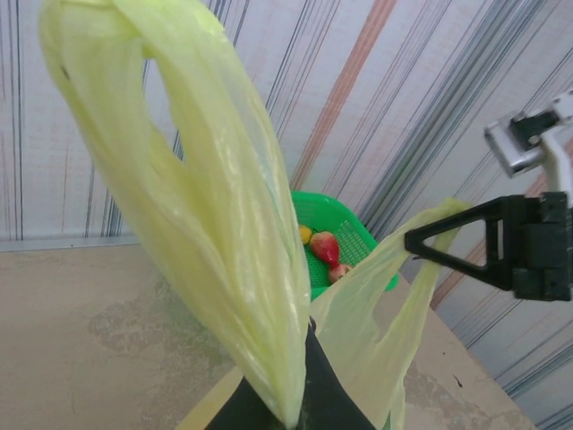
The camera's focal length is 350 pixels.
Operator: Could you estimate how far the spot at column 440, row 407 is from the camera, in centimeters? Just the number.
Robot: 56.3
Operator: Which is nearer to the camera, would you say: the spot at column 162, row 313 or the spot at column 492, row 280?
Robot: spot at column 492, row 280
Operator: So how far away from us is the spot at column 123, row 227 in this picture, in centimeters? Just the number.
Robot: 60.5
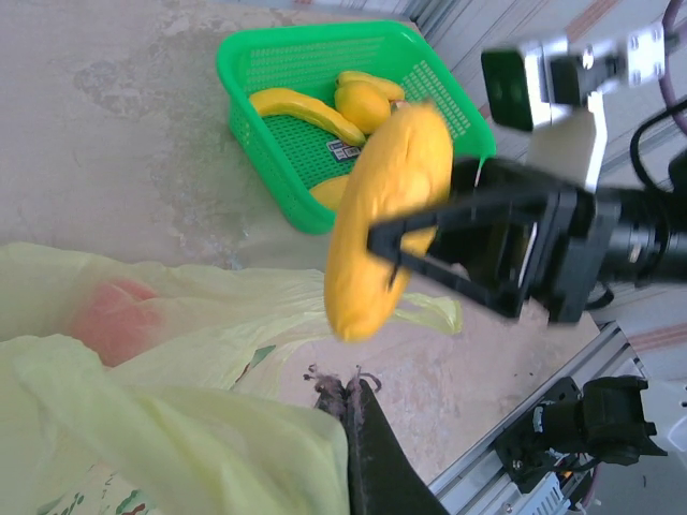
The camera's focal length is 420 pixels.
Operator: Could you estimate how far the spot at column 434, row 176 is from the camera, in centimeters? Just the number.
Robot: 19.4
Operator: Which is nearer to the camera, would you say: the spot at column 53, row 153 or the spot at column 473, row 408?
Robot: spot at column 53, row 153
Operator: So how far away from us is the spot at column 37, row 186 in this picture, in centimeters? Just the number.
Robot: 39.3
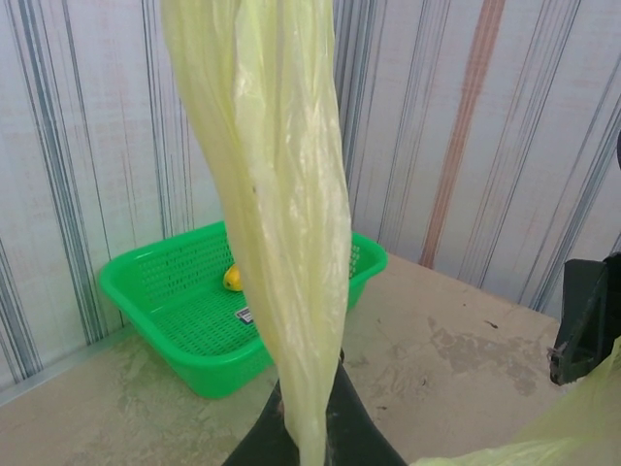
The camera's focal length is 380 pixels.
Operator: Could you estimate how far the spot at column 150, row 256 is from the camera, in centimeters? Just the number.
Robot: 54.7
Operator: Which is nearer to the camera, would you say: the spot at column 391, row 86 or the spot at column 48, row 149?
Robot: spot at column 48, row 149
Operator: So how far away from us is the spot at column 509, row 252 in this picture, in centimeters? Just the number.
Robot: 71.7
